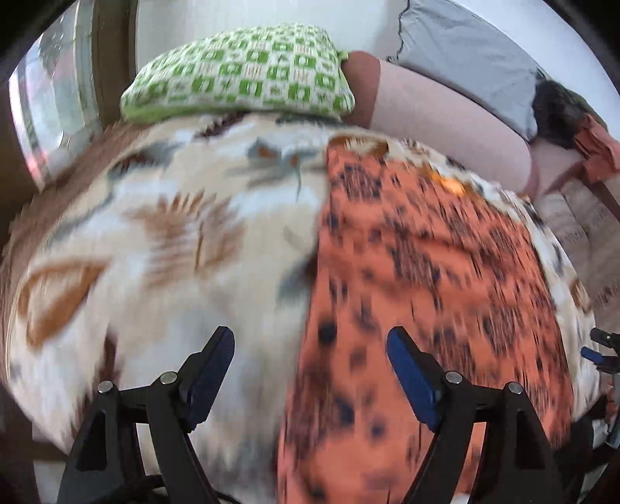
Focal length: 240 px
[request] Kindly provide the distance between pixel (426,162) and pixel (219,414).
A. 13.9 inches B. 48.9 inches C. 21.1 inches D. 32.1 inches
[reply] C.
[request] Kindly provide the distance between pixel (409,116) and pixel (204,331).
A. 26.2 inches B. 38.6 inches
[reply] A.
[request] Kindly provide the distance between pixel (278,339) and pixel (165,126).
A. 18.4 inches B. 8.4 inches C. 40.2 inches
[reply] A.
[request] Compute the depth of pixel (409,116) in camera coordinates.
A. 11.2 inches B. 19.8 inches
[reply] B.
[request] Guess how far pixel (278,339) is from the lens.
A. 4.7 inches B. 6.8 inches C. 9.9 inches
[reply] B.
